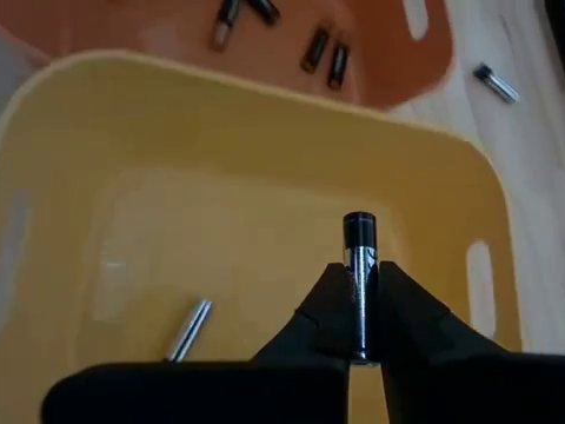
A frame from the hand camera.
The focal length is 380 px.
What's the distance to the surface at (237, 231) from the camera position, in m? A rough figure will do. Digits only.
0.21
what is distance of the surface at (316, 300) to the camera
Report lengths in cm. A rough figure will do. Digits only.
8
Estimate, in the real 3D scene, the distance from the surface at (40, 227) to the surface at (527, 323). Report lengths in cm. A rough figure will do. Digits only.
30
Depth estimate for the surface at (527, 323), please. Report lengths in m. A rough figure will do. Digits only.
0.26
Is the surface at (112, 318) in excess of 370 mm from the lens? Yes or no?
No.
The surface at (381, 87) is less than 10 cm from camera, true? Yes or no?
No.
